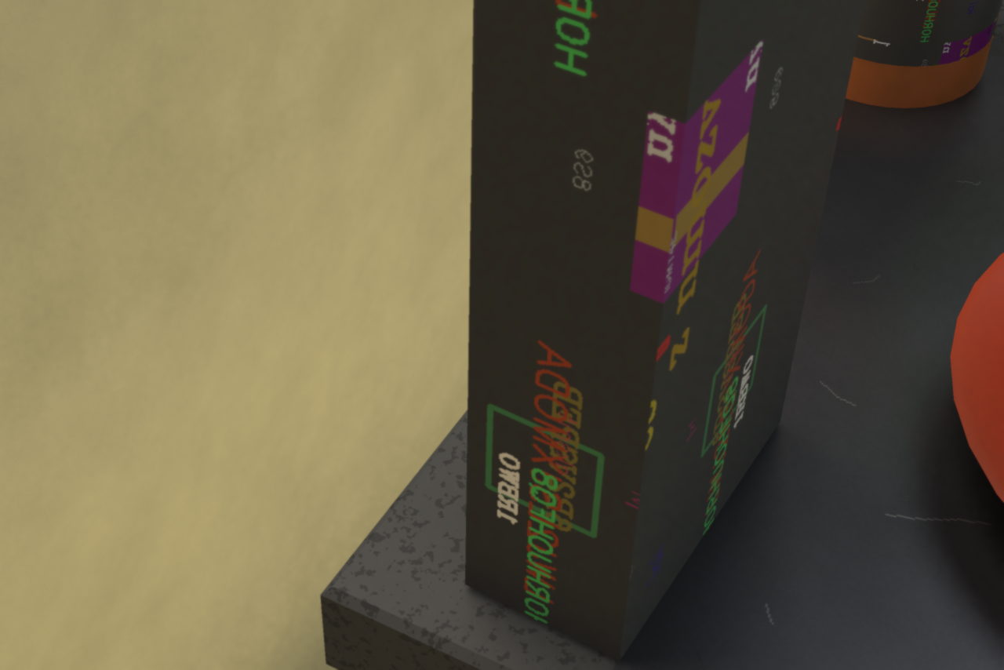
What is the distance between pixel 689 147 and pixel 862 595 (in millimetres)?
142

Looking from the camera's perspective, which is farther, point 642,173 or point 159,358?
point 159,358

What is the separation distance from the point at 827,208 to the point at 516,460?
0.175 metres

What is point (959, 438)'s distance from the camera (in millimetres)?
389

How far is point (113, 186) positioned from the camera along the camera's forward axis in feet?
2.280

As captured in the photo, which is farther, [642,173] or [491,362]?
[491,362]

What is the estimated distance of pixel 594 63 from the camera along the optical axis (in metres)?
0.247

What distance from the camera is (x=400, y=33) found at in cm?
88.6

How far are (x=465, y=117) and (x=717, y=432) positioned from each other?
68.7cm

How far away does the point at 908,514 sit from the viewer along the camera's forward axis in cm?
37.0

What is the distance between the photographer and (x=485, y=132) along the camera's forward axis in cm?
26.8

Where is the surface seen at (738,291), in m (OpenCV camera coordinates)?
(0.045, -0.008, 0.310)

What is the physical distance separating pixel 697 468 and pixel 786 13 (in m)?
0.104

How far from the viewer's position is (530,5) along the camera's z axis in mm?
247

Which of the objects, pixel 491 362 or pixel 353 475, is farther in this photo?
pixel 353 475

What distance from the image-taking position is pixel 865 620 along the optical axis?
1.140ft

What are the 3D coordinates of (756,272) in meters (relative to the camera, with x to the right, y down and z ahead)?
(0.050, -0.012, 0.316)

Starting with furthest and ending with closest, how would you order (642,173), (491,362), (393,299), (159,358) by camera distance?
1. (393,299)
2. (159,358)
3. (491,362)
4. (642,173)

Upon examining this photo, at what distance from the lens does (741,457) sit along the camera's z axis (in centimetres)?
36.7

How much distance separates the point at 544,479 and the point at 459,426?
0.076 metres

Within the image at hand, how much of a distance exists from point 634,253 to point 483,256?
0.032m

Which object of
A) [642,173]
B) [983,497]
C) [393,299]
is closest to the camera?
[642,173]

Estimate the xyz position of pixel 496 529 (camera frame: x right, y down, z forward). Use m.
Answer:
(-0.001, 0.040, 0.333)
